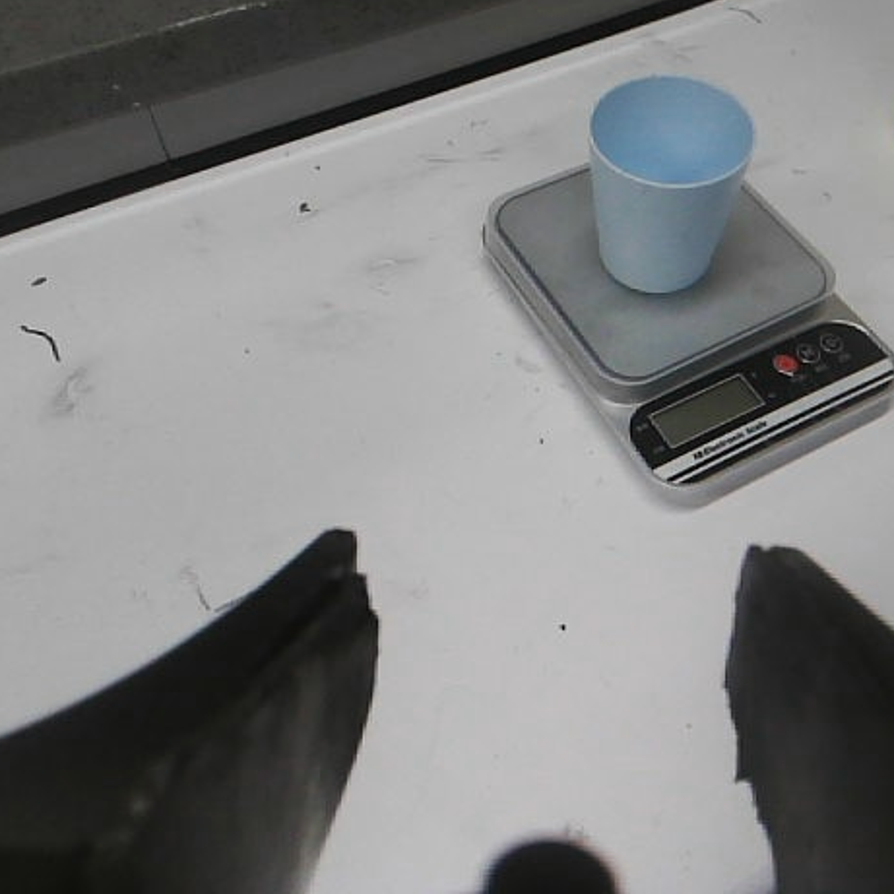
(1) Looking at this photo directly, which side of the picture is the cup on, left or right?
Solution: Right.
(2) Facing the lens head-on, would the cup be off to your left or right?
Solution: Left.
